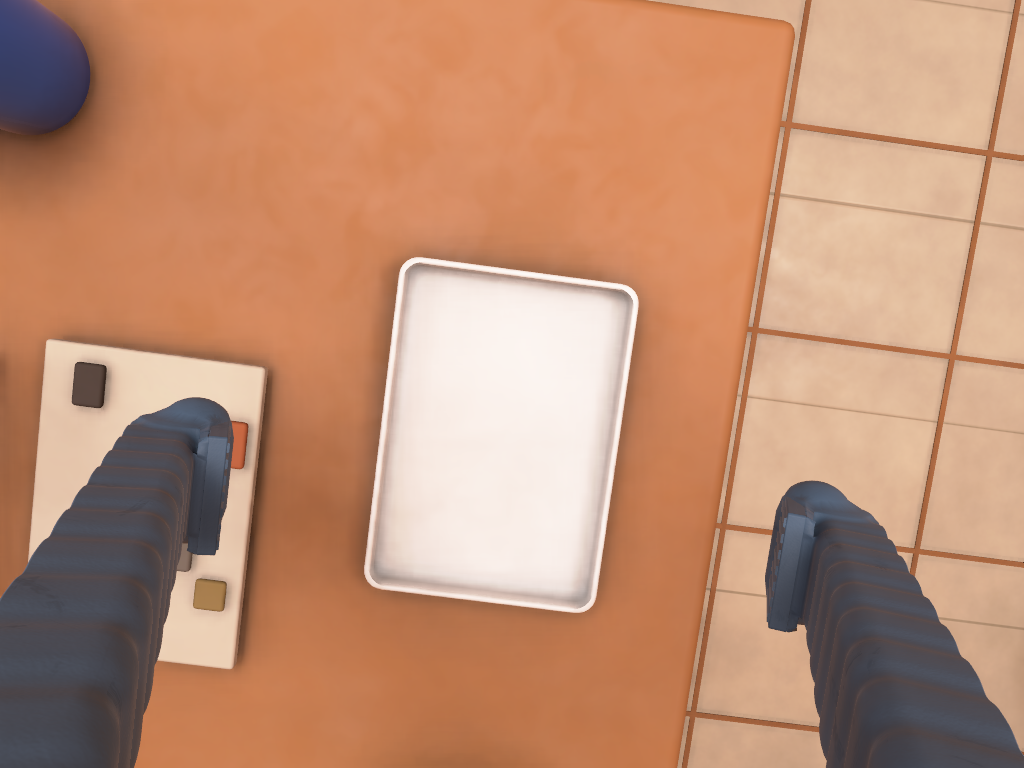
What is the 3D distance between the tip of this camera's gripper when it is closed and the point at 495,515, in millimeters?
141

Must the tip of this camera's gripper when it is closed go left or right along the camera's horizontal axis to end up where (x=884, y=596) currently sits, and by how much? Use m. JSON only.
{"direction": "right", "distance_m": 0.089}

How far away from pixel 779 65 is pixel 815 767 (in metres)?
1.215

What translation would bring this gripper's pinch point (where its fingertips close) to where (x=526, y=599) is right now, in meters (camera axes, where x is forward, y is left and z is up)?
(0.131, -0.011, -0.069)

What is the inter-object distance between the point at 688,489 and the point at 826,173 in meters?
0.931

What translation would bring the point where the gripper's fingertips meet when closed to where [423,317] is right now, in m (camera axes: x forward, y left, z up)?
(0.127, 0.042, 0.077)

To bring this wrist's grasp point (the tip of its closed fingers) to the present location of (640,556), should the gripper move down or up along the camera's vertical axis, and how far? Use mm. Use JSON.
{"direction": "down", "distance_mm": 49}

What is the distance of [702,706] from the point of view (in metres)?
1.291

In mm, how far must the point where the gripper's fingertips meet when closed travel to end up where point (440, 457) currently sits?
139

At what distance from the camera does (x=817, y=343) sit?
1240mm

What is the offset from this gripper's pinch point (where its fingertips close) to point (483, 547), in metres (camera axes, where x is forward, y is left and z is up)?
(0.140, 0.012, -0.043)

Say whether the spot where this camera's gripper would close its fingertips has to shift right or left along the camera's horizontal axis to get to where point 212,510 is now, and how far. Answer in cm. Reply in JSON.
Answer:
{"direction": "left", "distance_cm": 8.9}

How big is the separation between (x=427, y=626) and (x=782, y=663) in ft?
3.302

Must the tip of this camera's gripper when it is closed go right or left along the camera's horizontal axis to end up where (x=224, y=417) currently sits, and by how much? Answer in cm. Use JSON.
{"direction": "left", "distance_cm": 9.4}

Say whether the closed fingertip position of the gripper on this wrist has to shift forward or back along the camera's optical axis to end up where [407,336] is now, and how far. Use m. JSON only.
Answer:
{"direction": "forward", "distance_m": 0.128}

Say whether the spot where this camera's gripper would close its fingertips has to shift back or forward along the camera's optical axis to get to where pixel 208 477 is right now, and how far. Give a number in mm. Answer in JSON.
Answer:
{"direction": "back", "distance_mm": 45}

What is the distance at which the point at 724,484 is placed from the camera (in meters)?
1.258

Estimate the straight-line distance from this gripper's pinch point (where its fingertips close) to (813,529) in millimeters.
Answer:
106

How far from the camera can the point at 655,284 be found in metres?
0.431

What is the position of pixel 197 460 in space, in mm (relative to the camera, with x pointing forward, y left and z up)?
(253, 96, -23)
